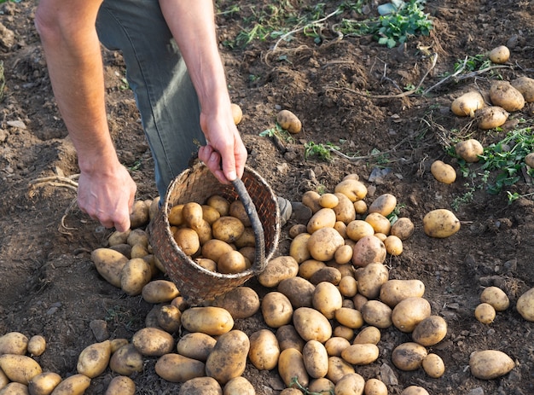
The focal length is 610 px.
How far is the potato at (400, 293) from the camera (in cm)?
238.1
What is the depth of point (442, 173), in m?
2.859
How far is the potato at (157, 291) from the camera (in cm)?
238.5
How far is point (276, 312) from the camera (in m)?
2.338
